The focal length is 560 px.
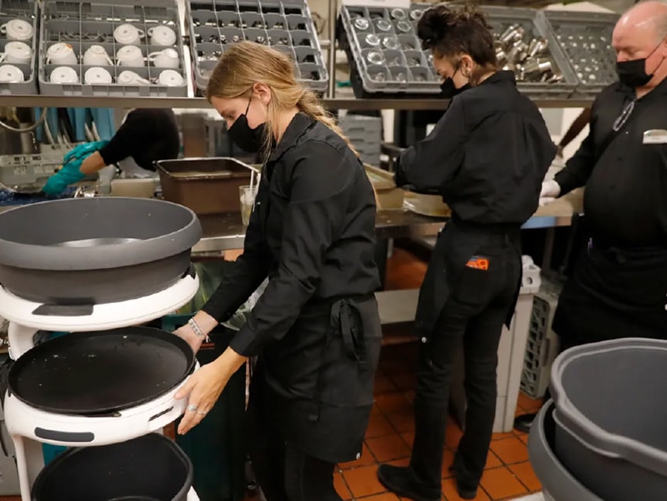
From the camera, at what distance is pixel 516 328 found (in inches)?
88.9

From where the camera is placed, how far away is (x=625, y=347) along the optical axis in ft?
2.83

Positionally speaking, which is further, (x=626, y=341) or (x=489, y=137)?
(x=489, y=137)

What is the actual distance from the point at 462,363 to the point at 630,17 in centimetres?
143

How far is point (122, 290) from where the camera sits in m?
1.05

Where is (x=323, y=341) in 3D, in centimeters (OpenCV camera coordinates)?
(-2, 22, 136)

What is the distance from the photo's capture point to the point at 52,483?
4.56 ft

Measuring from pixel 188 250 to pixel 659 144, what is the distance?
155cm

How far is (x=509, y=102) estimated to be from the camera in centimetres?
167

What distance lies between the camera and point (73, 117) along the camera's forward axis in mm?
3545

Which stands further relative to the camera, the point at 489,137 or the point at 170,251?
the point at 489,137

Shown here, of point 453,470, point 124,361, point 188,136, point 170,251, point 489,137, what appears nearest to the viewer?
point 170,251

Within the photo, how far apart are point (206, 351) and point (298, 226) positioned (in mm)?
724

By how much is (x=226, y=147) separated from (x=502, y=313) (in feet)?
11.0

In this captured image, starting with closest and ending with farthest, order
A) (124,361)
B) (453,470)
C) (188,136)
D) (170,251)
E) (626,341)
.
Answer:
(626,341)
(170,251)
(124,361)
(453,470)
(188,136)

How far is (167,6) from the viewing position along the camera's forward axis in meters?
2.20

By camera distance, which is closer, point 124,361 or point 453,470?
point 124,361

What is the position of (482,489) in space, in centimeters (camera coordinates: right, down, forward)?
(56, 89, 208)

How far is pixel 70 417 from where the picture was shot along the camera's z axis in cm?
101

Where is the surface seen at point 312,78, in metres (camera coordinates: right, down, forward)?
(-0.08, -0.65, 2.14)

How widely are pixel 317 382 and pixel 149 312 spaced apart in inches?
19.2

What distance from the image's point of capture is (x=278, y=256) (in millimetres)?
1304

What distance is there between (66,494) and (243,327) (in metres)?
0.69
